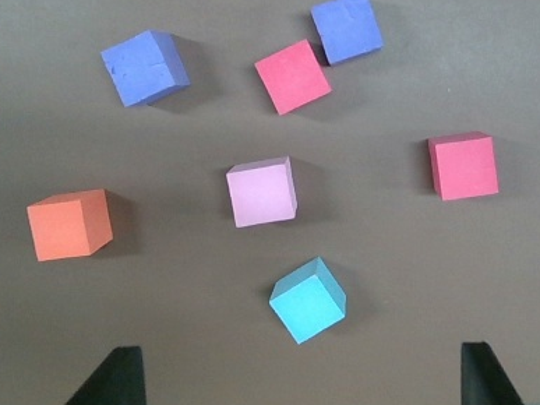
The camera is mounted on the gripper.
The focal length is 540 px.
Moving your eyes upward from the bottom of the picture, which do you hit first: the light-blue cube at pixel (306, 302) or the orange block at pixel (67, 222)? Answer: The light-blue cube.
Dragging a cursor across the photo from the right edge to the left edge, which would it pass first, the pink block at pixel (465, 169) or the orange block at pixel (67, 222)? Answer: The pink block.
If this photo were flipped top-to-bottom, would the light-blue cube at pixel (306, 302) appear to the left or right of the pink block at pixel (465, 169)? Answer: Left.
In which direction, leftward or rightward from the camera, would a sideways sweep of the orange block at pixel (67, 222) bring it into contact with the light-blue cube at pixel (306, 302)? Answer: Rightward.
